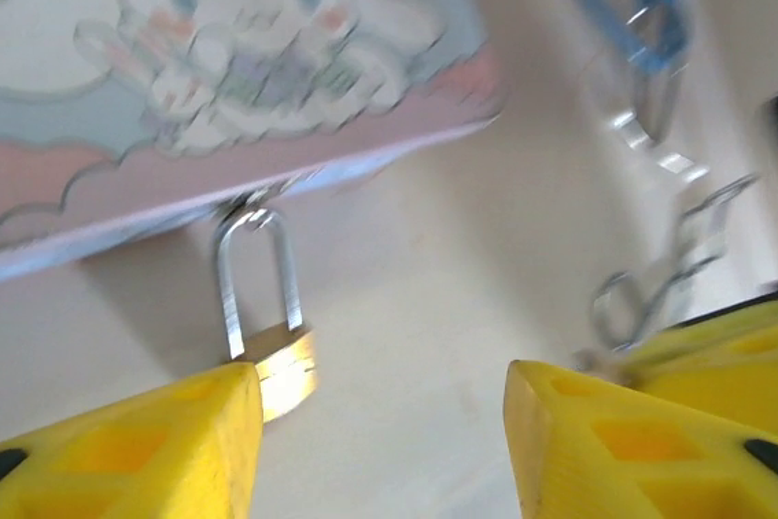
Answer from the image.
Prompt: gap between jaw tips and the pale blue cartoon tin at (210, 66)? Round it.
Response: That's about 8 cm.

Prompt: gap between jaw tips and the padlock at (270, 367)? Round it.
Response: That's about 8 cm.

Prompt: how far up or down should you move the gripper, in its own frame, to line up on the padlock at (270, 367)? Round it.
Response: The gripper should go 5 cm down.

